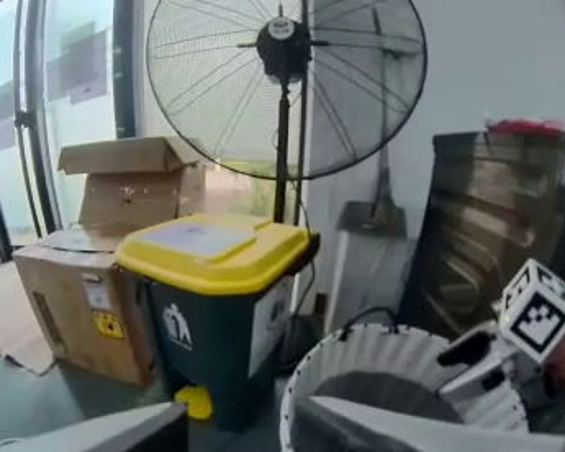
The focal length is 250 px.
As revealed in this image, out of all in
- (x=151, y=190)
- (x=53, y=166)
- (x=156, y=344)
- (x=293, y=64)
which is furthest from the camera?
(x=53, y=166)

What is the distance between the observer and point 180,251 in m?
0.416

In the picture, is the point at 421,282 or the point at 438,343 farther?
the point at 421,282

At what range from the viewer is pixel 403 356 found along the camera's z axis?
18.92 inches

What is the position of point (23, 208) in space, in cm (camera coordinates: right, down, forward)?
(-205.9, -26.5, 139.1)

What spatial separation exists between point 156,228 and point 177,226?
52mm

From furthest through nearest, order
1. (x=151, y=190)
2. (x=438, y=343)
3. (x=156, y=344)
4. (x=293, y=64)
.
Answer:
(x=151, y=190), (x=293, y=64), (x=156, y=344), (x=438, y=343)

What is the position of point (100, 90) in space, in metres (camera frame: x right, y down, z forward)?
(-1.035, -0.882, 1.213)

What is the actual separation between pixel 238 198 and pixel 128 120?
785 millimetres

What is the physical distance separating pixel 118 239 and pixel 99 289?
0.225 metres

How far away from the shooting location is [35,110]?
1177 mm

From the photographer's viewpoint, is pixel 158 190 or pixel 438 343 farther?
pixel 158 190

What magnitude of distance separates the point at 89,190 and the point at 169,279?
82.7 centimetres

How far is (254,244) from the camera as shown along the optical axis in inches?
19.87

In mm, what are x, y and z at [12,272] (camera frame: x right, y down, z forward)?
(-2119, 254, 1245)

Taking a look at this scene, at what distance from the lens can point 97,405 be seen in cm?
51.7

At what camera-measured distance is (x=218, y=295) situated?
0.394 m

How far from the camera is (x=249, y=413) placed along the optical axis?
1.839 ft

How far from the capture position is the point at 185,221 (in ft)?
2.023

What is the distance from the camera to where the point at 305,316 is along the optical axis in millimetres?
1146

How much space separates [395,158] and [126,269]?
3.407 ft

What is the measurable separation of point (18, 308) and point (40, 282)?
832 millimetres

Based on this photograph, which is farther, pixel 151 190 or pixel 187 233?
pixel 151 190
